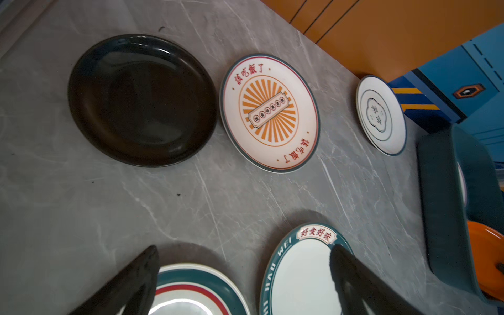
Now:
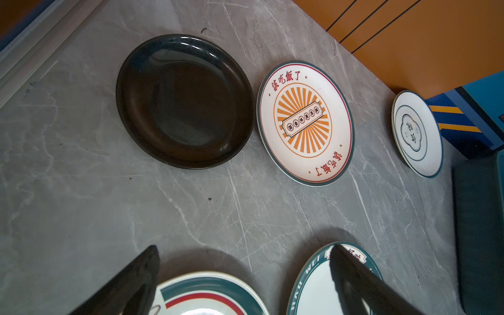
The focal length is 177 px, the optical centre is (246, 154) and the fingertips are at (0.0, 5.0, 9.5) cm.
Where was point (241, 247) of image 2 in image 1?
[213, 238]
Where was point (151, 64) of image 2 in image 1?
[104, 68]
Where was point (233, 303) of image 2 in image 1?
[208, 291]
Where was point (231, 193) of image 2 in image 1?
[201, 187]
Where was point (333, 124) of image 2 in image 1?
[299, 112]
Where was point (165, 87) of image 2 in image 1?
[122, 89]
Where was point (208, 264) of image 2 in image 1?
[180, 257]
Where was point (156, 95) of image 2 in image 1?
[112, 97]
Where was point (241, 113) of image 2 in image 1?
[203, 109]
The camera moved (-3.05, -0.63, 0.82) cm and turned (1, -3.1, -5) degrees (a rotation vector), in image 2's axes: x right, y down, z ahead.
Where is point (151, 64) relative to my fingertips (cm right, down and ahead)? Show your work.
Same point in image 1: (104, 68)
Lens distortion: small
With the camera's turn undone = (104, 68) rotated by (-1, 3.1, 5) degrees = (128, 64)
Disparity in x = 128 - 151 = -23 px
Pixels from centre = 128 - 246 = -118 px
Depth = (focal length * move right - pixels from centre * move ahead) / disparity = (177 * (-3.05) - (-118) * 0.82) / (-23) = (-539.85 - (-96.76)) / (-23) = -443.09 / (-23) = 19.3 cm
Right of the camera ~ -10.3 cm
Down from the camera ~ -9.2 cm
From the fingertips = (right, down, depth) - fingertips = (-10.3, -9.2, 19.3) - (0.0, 5.0, 9.5) = (-10.3, -14.2, 9.8) cm
Between the fingers? no
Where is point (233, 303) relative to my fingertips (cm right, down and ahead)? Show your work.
Same point in image 1: (208, 291)
Lens distortion: small
With the camera's turn undone = (208, 291) rotated by (-1, 3.1, 5) degrees = (206, 291)
Disparity in x = 206 - 233 = -27 px
Pixels from centre = 206 - 246 = -40 px
Depth = (focal length * move right - pixels from centre * move ahead) / disparity = (177 * (-3.05) - (-40) * 0.82) / (-27) = (-539.85 - (-32.8)) / (-27) = -507.05 / (-27) = 18.8 cm
Right of the camera ~ -1.4 cm
Down from the camera ~ 14.9 cm
From the fingertips = (right, down, depth) - fingertips = (-1.4, 14.9, 18.8) - (0.0, 5.0, 9.5) = (-1.4, 9.9, 9.3) cm
Between the fingers? no
